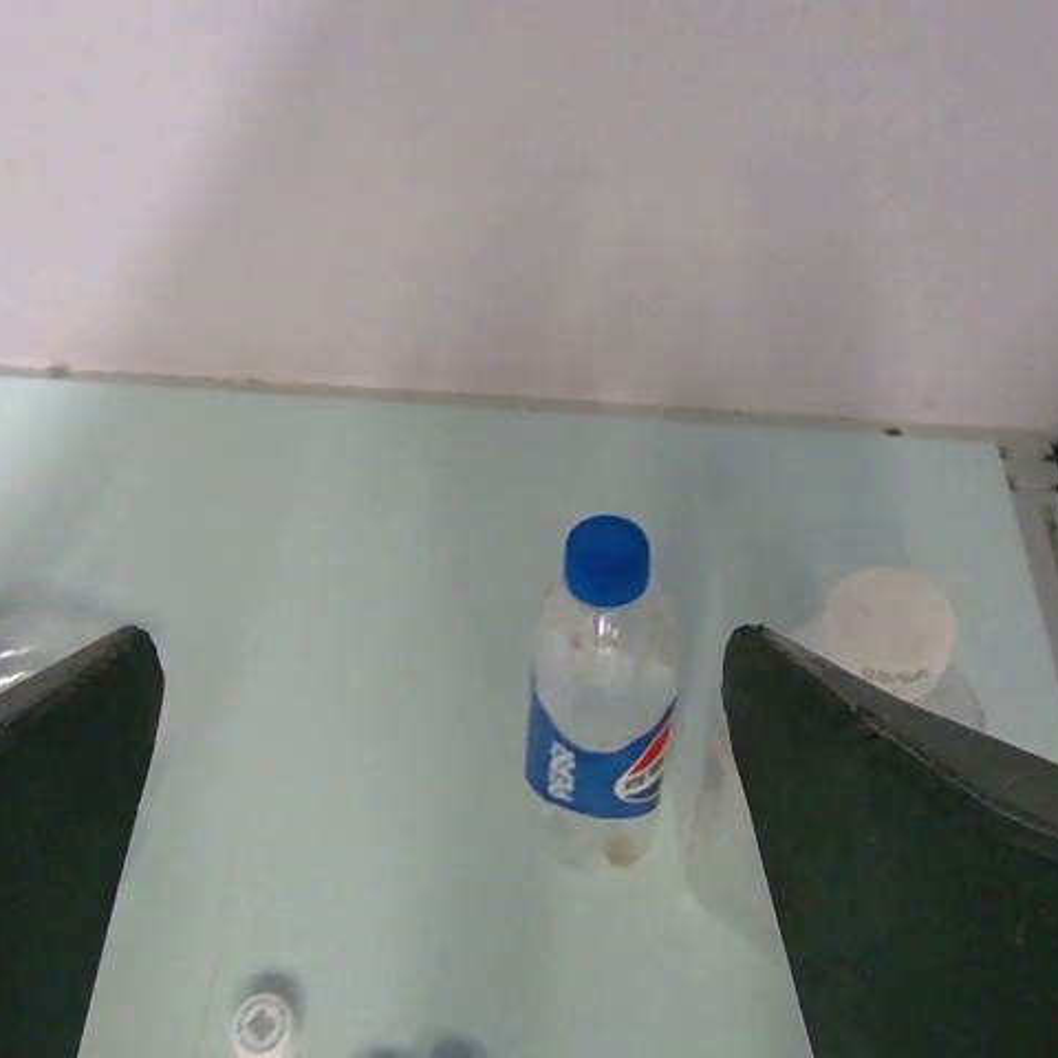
Q: Hit the white cap near (884, 627) sideways toward the nearest side edge of the frame. Which way is that, left or right?
A: Right.
Q: Would pulling the blue cap near (607, 545) toward the white cap near (884, 627) mean dragging it to the left in the image?
A: No.
